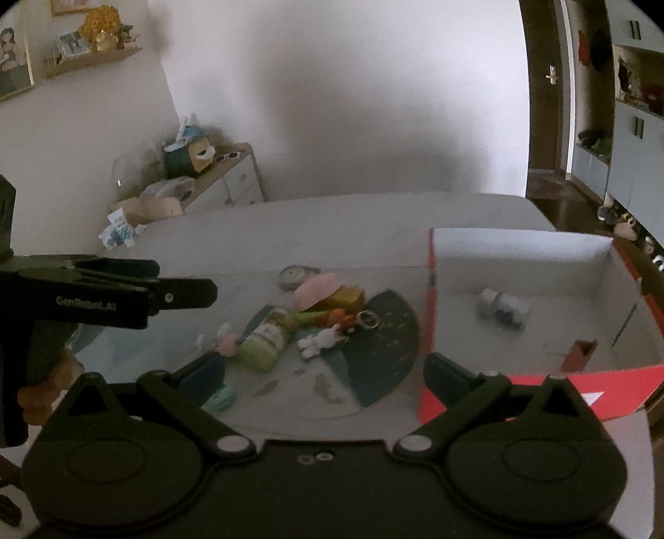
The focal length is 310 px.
Give the depth of the cluttered low dresser at 233,174 relative to the camera. Answer in cm. No need to be exact.
=> Approximately 105 centimetres.
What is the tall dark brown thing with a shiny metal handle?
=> It's a door.
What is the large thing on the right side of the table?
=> It's an open box with a white inside and red outer edges.
So which is further, the bunny at 319,341 or the spot at pixel 294,243?
=> Farther: the spot at pixel 294,243
camera to the point at 579,354 distance pls
Answer in cm. No need to be exact.
=> I'd say 23 centimetres.
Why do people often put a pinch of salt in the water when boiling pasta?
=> Salt seasons the pasta as it cooks, so it tastes better.
Camera-to-spot at pixel 123,178 range? Answer in cm. No need to be exact.
=> The spot at pixel 123,178 sits about 86 centimetres away.
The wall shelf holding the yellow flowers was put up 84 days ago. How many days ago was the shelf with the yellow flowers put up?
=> It was put up 84 days ago.
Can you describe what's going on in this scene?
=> A pile of small, colourful items sits on a pale table indoors, with dark gripper parts in the foreground. Behind the table are a plain white wall, a cluttered piece of furniture and a hallway with a door and cabinets.
